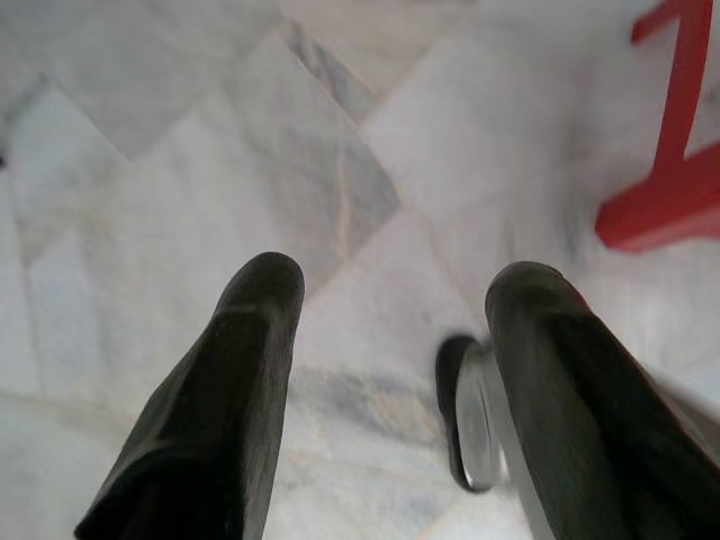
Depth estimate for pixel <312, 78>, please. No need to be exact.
26 in
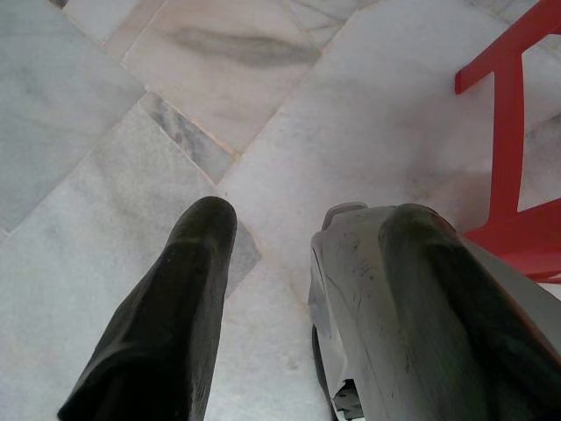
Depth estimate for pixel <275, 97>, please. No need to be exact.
22 in
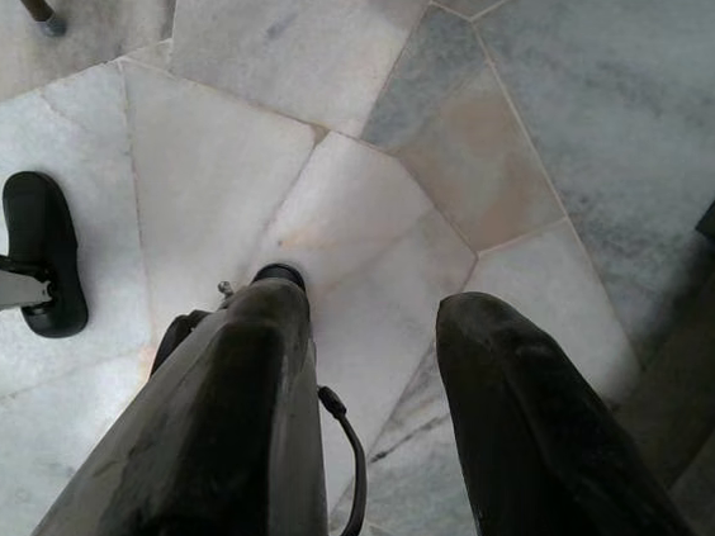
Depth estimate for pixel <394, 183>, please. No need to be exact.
25 in
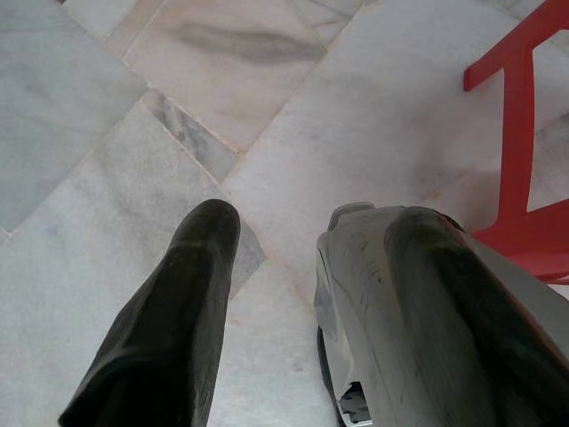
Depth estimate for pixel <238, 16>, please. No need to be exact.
23 in
